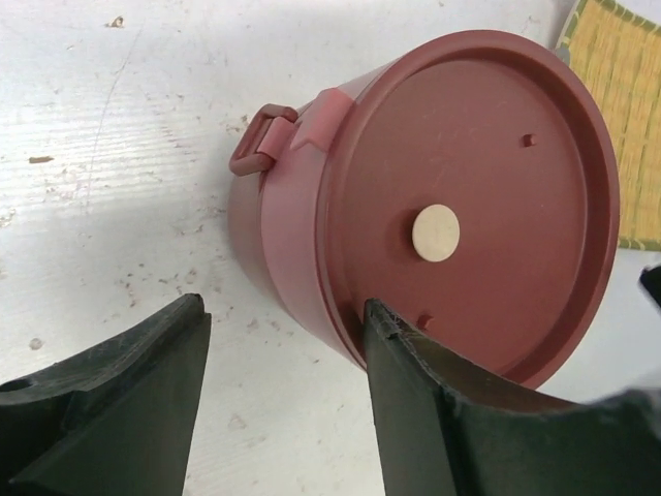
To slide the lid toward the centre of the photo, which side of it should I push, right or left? right
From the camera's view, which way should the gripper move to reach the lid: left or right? right
